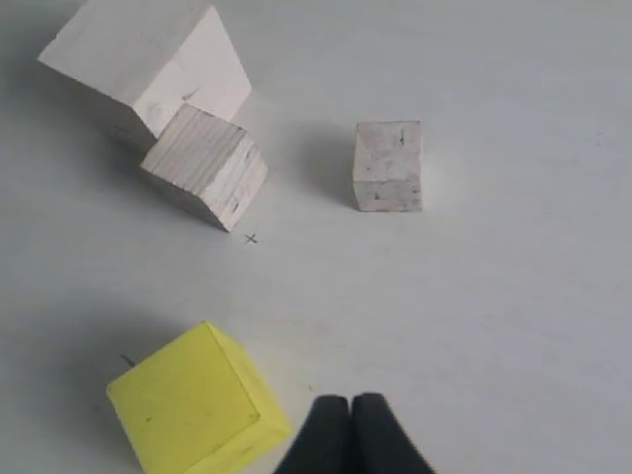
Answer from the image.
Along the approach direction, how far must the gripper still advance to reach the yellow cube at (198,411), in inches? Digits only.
6.0

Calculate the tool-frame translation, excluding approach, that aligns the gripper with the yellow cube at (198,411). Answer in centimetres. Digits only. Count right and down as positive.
(-7.0, 9.4)

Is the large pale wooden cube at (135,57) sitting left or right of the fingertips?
left

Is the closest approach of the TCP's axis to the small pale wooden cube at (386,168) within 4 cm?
yep

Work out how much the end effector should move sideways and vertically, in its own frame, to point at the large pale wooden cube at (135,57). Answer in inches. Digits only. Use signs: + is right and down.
(-4.6, -2.6)

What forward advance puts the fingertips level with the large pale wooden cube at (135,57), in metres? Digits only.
0.272

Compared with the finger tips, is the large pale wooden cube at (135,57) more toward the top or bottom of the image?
top

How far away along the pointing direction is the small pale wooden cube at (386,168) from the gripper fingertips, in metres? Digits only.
0.245

